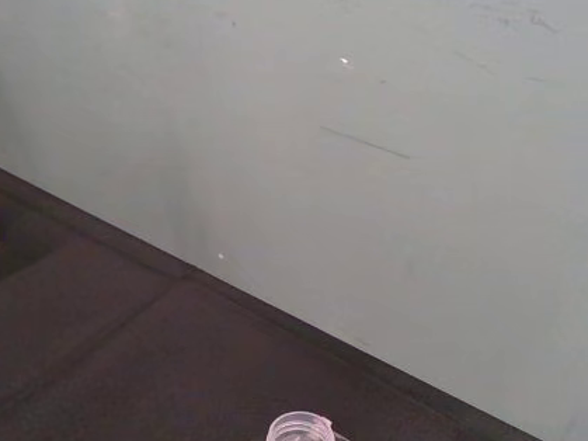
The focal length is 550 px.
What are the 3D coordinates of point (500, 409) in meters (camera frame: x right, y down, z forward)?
(0.292, 0.268, 0.774)

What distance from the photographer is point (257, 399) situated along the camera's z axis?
0.309m

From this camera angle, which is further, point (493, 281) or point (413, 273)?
point (413, 273)

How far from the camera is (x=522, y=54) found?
0.566 m

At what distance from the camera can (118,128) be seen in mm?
856

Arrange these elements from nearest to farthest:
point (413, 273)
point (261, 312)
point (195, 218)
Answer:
point (261, 312), point (413, 273), point (195, 218)

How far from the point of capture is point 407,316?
0.772m

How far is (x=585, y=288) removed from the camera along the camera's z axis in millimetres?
638

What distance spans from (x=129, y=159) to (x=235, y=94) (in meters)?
0.237

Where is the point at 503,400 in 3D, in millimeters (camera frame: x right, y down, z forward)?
(292, 253, 764)

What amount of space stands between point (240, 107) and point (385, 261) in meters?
0.282

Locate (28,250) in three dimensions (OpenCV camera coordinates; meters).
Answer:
(-0.183, 0.021, 0.372)

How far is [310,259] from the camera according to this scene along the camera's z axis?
80.4cm

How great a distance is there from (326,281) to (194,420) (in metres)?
0.532

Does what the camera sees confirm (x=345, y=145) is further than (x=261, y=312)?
Yes

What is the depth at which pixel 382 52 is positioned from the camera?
0.631 meters

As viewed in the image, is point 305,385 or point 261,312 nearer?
point 305,385

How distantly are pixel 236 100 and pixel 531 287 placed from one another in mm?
439

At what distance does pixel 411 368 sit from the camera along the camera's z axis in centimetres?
81.0

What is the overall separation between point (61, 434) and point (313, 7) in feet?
1.747

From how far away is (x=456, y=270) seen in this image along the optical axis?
27.75 inches

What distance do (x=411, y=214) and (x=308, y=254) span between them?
0.570ft

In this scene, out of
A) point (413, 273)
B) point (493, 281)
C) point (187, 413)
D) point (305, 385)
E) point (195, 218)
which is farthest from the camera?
point (195, 218)
